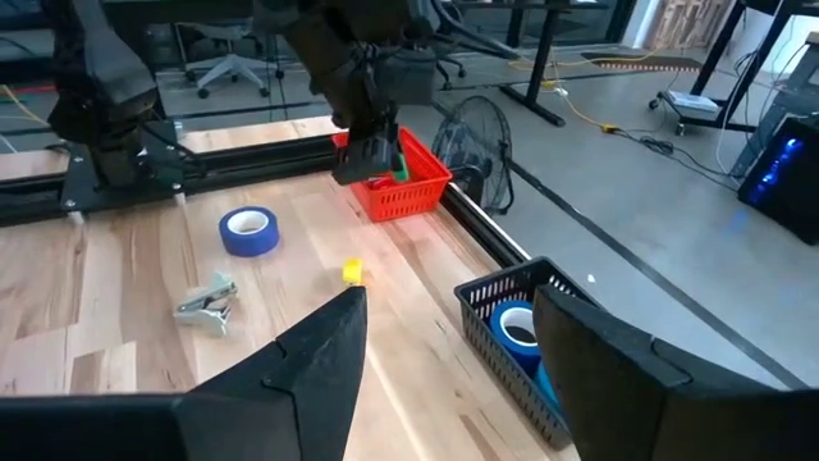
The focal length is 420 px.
**Question:** Looking at the picture, what's the actual width of the blue tape roll seen at 248,224?
**Answer:** 6.0 cm

